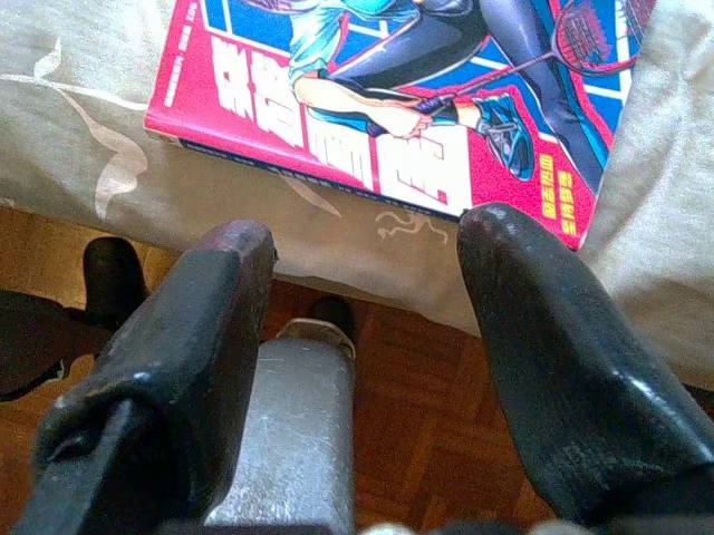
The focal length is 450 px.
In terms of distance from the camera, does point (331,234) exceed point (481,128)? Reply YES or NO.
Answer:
YES.
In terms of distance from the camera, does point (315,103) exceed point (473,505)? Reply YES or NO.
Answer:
NO.
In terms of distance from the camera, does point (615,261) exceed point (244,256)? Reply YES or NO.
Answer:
YES.
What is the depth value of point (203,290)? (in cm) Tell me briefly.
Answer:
I'd say 6.4 cm.
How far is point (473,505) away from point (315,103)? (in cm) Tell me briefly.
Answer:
Close to 68.0 cm.
